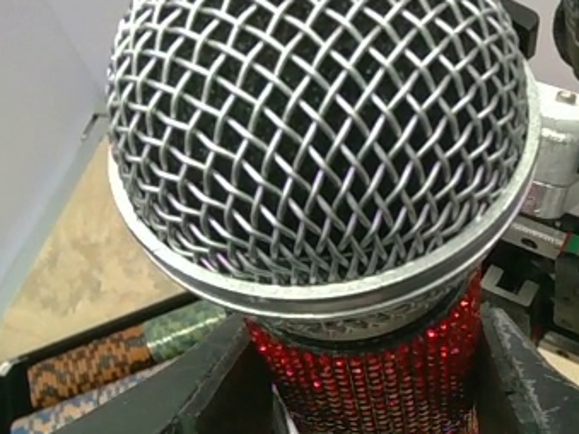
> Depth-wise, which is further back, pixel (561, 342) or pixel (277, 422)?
pixel (277, 422)
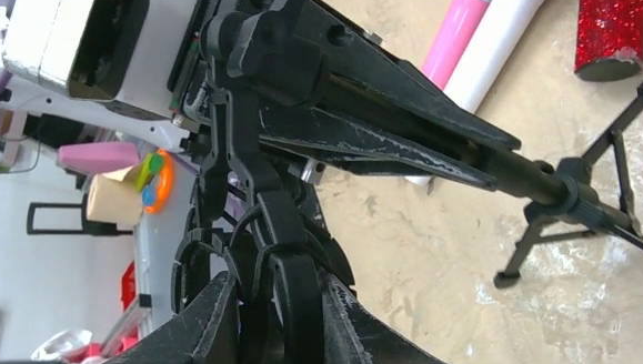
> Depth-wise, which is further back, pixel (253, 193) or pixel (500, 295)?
pixel (500, 295)
